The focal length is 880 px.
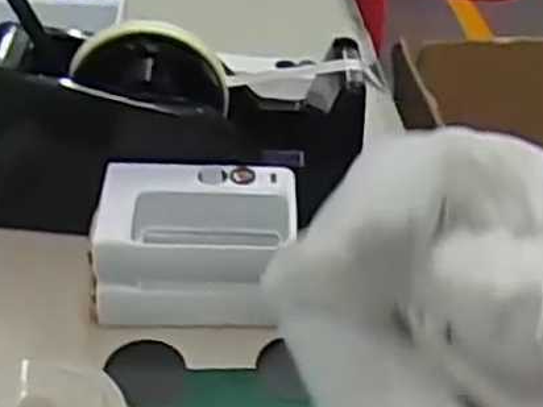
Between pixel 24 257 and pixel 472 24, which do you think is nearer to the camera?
pixel 24 257

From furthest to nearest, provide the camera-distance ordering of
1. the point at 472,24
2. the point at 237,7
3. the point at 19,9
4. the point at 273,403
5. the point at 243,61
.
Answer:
the point at 472,24
the point at 237,7
the point at 243,61
the point at 19,9
the point at 273,403

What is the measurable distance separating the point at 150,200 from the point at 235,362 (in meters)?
0.091

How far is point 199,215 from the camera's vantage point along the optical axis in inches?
17.66

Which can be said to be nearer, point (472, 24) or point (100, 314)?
point (100, 314)

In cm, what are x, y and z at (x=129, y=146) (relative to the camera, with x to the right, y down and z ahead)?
(-8.7, -3.5, 54.1)

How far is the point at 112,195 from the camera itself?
1.472ft

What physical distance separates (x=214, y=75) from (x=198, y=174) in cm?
5.6

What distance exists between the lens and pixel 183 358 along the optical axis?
424 mm

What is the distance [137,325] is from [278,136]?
137 millimetres

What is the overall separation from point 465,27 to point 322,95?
1.651m

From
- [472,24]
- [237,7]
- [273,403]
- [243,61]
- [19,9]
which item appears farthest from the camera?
[472,24]

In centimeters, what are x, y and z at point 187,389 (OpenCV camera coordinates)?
(-3.9, 8.7, 40.9)

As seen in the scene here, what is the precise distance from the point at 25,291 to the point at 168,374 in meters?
0.096

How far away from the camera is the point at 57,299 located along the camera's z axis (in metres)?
0.453

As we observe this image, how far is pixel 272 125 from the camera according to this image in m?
0.499

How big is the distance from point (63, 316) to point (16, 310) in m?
0.025

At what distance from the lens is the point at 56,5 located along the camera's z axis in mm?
536

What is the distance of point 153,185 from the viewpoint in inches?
17.50

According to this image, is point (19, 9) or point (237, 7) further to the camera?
point (237, 7)

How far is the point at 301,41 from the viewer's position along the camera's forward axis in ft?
2.642

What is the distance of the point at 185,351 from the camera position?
0.427m

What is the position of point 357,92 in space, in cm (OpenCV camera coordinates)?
(4.5, -5.8, 45.8)
